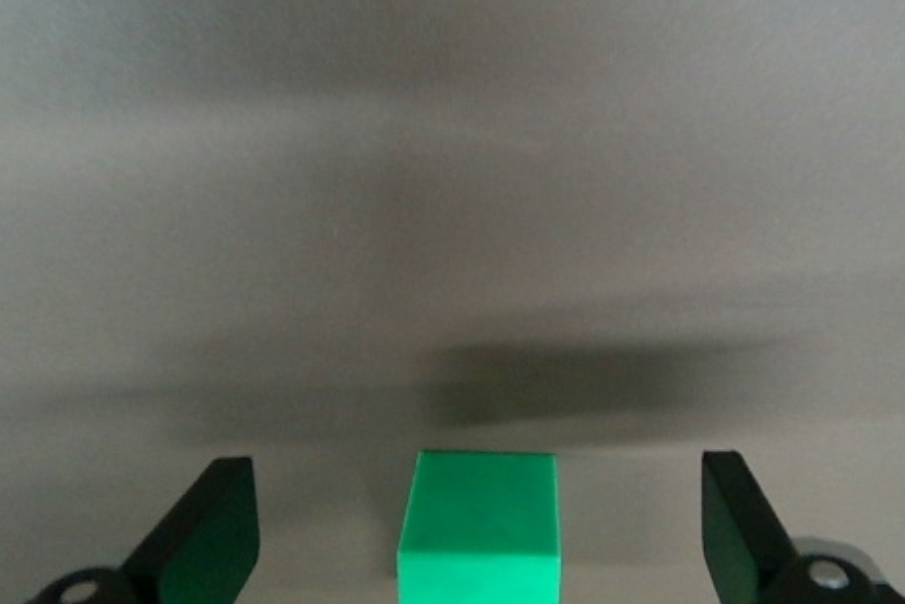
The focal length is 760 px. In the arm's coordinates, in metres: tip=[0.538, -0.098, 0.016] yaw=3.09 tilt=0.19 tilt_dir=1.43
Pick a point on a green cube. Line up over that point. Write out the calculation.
Green cube: pixel (479, 542)
Spot straight below the gripper: (486, 411)
Gap right in the picture ~ 0.000 m
Gap up in the picture ~ -0.013 m
Picture right, in the arm's axes = (cos(yaw), sin(yaw)) = (cos(3.09), sin(3.09)) = (-0.999, 0.052)
Picture up, in the arm's axes = (-sin(yaw), cos(yaw)) = (-0.052, -0.999)
Move = gap right * picture right + gap up * picture up = 0.000 * (-0.999, 0.052) + (-0.013) * (-0.052, -0.999) = (0.001, 0.013) m
Target = tip + move = (0.538, -0.098) + (0.001, 0.013) = (0.539, -0.085) m
Length of the move = sqrt(0.001**2 + 0.013**2) = 0.013 m
Lined up before moving (within 0.02 m)? 0.013 < 0.02, so yes
